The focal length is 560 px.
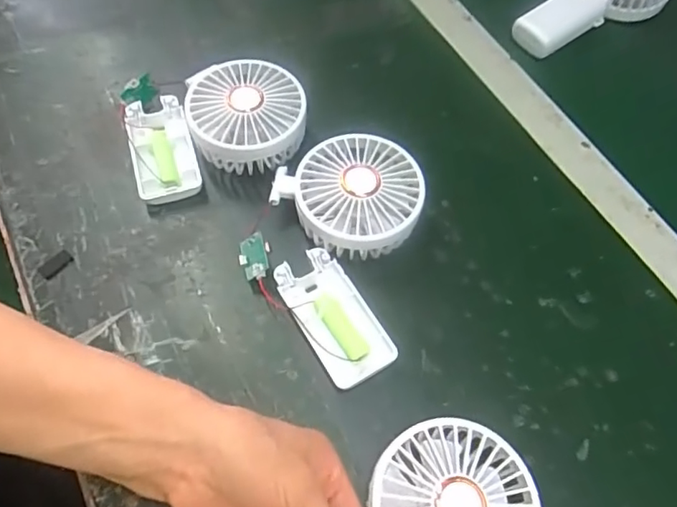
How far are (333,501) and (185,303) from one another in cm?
16.4

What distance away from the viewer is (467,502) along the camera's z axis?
286 mm

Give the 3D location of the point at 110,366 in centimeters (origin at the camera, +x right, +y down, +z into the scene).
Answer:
(-11.5, 5.7, 28.4)

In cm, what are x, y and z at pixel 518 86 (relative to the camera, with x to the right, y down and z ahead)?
(15.7, -14.6, 49.3)

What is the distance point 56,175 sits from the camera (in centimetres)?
42.7

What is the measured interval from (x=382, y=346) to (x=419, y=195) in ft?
0.346

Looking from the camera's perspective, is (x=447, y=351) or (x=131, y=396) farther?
(x=447, y=351)

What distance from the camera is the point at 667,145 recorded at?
1.941ft

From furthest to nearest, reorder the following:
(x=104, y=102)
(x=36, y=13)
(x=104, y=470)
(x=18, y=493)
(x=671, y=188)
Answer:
(x=671, y=188), (x=36, y=13), (x=104, y=102), (x=18, y=493), (x=104, y=470)

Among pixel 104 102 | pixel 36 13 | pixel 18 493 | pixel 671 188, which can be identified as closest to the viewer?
pixel 18 493

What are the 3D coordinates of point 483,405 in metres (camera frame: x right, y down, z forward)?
(0.091, 0.096, 0.354)

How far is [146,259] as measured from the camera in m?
0.394

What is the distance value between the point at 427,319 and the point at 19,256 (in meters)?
0.284

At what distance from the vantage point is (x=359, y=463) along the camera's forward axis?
334mm

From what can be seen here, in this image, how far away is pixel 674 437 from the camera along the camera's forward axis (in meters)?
0.352

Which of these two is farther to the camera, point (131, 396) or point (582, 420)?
point (582, 420)

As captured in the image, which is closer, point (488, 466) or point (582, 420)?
point (488, 466)

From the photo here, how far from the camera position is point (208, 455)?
264mm

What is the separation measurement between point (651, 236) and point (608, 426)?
154 mm

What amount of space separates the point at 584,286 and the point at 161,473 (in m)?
0.302

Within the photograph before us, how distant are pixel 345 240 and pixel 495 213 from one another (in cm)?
13.0

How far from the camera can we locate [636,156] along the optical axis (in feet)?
1.981

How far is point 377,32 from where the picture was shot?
1.694 ft
